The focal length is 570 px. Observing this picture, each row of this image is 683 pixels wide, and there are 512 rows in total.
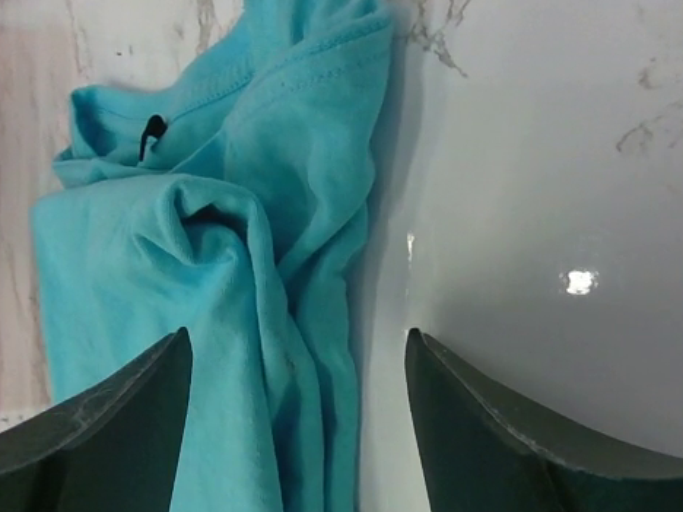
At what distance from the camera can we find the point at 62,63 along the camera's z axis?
0.349m

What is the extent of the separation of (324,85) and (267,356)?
75 mm

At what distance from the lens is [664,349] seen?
0.111m

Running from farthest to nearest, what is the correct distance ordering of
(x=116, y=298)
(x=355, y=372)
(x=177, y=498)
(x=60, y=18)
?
(x=60, y=18) > (x=116, y=298) > (x=177, y=498) > (x=355, y=372)

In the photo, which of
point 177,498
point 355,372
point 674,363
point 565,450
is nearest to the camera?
point 565,450

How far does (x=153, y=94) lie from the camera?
0.251 meters

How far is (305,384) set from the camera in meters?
0.164

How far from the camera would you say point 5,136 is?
468mm

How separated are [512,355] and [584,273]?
1.02 inches

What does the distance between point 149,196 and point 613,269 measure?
11.9 centimetres

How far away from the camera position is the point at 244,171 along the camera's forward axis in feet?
0.567

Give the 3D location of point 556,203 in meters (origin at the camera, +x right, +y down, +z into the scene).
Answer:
(0.046, -0.011, 0.125)

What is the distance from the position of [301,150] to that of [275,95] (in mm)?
18

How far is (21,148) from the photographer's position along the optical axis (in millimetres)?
432

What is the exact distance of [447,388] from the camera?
0.367 feet

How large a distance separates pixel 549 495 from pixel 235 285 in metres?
0.111

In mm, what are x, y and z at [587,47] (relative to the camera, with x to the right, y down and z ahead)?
(49, -42, 119)

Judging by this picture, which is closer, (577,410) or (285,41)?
(577,410)

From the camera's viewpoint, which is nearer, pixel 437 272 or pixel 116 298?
pixel 437 272

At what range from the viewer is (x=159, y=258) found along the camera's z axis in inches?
6.60

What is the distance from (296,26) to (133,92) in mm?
145

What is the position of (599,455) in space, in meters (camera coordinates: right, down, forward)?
(0.032, 0.025, 0.073)
